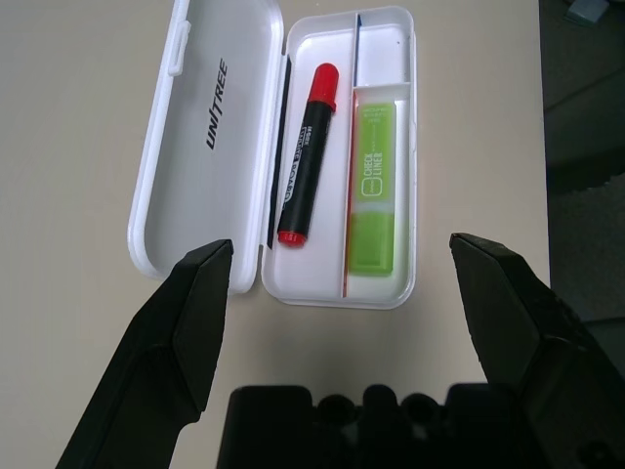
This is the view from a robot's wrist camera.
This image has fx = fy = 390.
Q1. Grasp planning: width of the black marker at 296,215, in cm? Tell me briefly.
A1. In reality, the black marker at 296,215 is 1.6cm wide.

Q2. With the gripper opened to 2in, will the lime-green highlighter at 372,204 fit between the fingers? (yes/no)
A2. Yes.

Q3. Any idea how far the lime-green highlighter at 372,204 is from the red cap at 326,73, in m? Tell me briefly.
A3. From the lime-green highlighter at 372,204 to the red cap at 326,73 it is 0.096m.

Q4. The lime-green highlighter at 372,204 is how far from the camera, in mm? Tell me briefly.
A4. Seen from the camera, the lime-green highlighter at 372,204 lies at a depth of 216mm.

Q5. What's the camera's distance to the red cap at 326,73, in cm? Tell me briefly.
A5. Measured from the camera, the red cap at 326,73 is 24.8cm away.

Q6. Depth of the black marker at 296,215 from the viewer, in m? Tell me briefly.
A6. The black marker at 296,215 appears at a camera distance of 0.221m.

